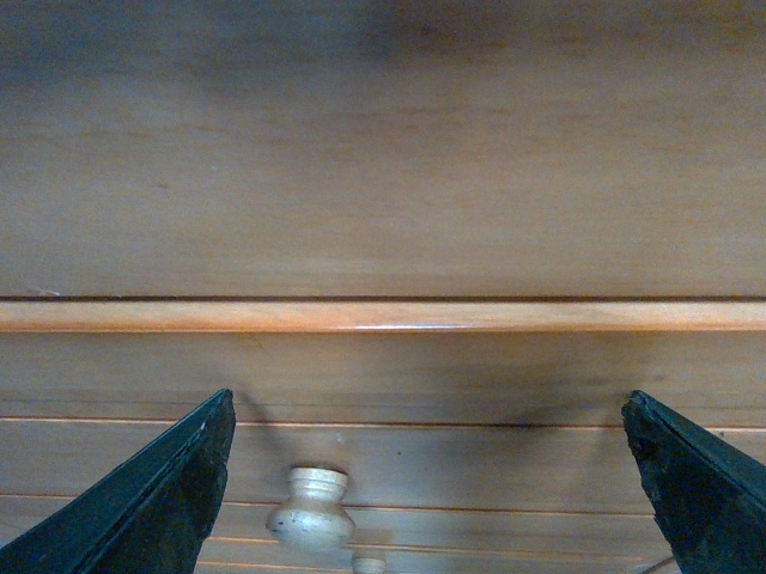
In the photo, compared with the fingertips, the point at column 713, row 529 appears lower.
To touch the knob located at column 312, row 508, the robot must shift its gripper 2.6 cm left, 4.2 cm down and 0.4 cm forward.
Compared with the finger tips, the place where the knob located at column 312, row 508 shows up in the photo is lower.
